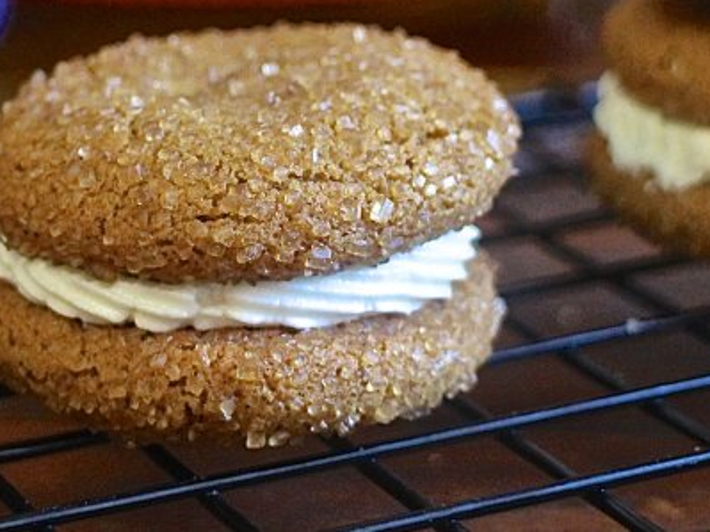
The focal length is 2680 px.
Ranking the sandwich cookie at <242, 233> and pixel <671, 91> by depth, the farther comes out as pixel <671, 91>.
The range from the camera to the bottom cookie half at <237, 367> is 29 centimeters.
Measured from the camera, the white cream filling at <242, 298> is 29 centimeters away.
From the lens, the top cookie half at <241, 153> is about 29 centimeters away.
